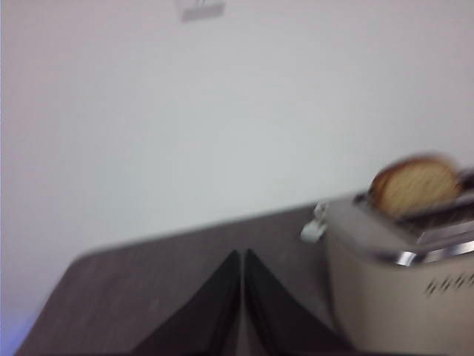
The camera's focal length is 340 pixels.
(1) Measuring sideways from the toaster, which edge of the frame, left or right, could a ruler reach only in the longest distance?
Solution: left
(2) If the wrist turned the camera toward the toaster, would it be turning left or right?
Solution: right
